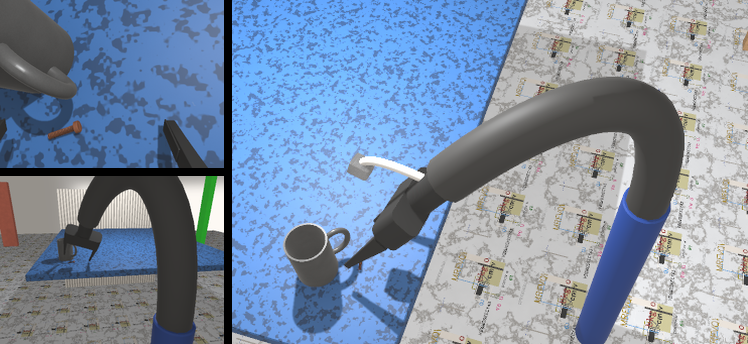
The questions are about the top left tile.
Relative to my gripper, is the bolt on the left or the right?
left

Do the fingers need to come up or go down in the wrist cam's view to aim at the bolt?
down

